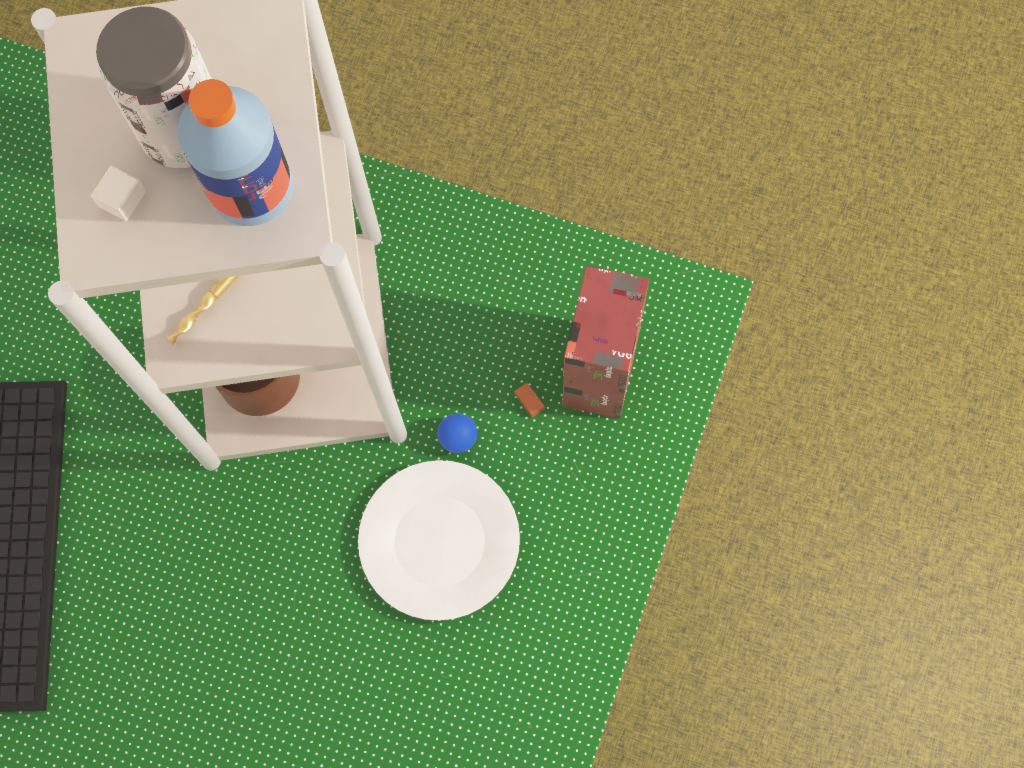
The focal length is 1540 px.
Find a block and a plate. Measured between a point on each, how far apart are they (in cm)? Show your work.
Block: pixel (118, 193), depth ~ 115.5 cm
Plate: pixel (438, 540), depth ~ 164.9 cm
Offset in the image plane ~ 37.9 cm
Depth offset = 164.9 - 115.5 = 49.4 cm
Distance = sqrt(offset in the image plane**2 + depth offset**2) = sqrt(37.9**2 + 49.4**2) = 62.3 cm
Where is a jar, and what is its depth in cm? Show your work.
Position in the image: (151, 76)
Edges: (120, 110), (203, 62)
Apparent size = sqrt((203 - 120)**2 + (110 - 62)**2) = 96 px
True size ~ 6.8 cm
Depth = focal length * true size / apparent size = 1540 * 6.8 / 96 = 109.1 cm
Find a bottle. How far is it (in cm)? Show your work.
Position in the image: (235, 153)
Edges: (194, 171), (274, 131)
Apparent size = sqrt((274 - 194)**2 + (171 - 131)**2) = 89 px
True size ~ 6.3 cm
Depth = focal length * true size / apparent size = 1540 * 6.3 / 89 = 109.0 cm
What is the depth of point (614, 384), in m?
1.567
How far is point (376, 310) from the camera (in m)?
1.710
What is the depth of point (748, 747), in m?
2.378
